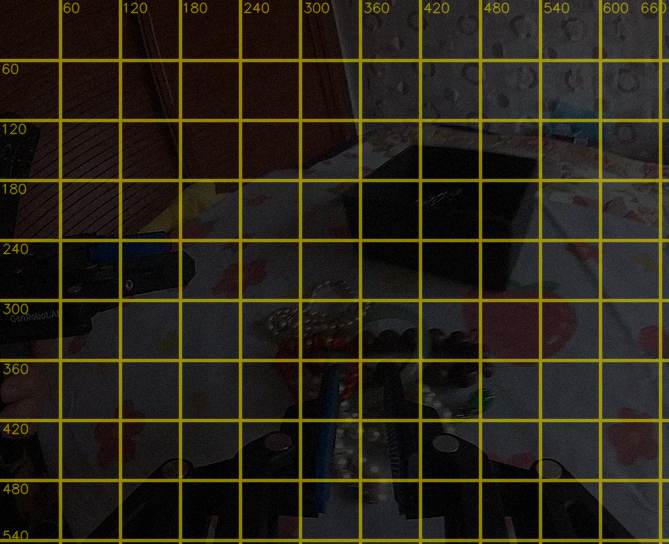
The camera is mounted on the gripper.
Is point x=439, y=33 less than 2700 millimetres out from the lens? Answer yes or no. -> Yes.
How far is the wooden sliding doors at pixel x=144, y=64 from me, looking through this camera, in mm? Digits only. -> 682
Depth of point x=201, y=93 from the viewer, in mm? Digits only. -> 828
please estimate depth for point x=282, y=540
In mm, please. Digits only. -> 117
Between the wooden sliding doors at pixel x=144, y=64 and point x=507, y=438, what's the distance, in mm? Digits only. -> 1049
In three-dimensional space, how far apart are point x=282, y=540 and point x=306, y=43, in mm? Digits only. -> 1408
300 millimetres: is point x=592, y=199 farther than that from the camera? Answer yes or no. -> Yes.
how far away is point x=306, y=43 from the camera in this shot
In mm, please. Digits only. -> 1088
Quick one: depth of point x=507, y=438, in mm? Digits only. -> 133
